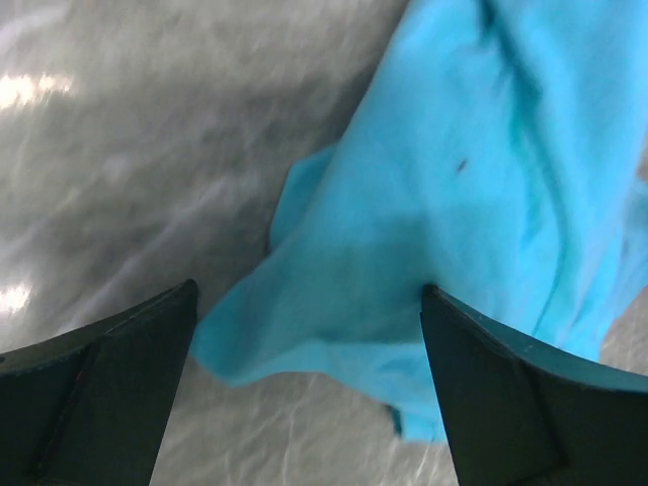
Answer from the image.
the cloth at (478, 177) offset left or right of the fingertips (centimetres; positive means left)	-6.3
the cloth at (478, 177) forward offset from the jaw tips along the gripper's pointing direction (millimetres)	32
